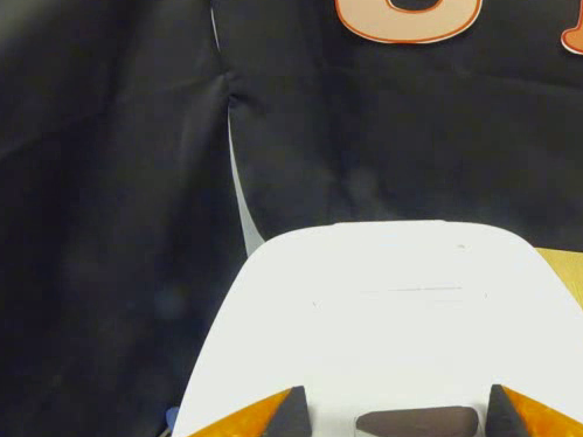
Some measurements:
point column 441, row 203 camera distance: 67 centimetres
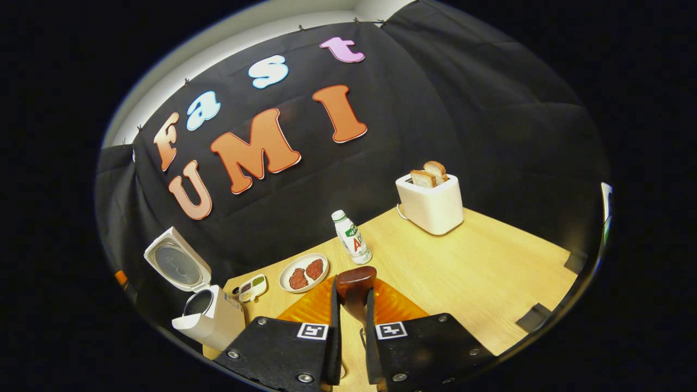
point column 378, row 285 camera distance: 12 centimetres
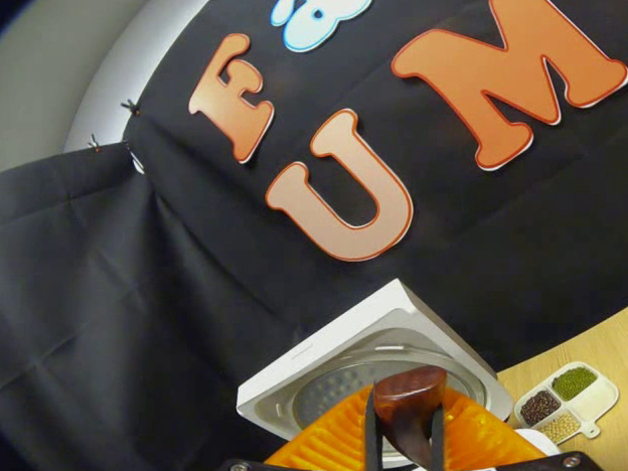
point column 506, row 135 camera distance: 47 centimetres
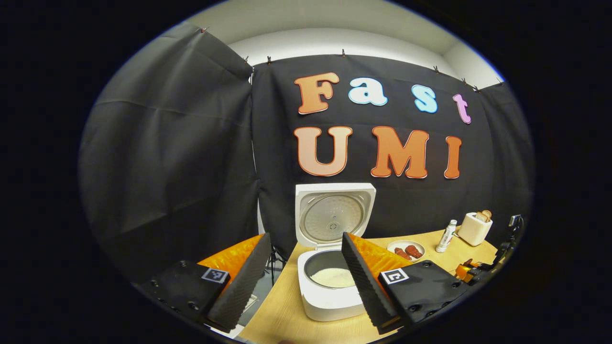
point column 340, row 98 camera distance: 80 centimetres
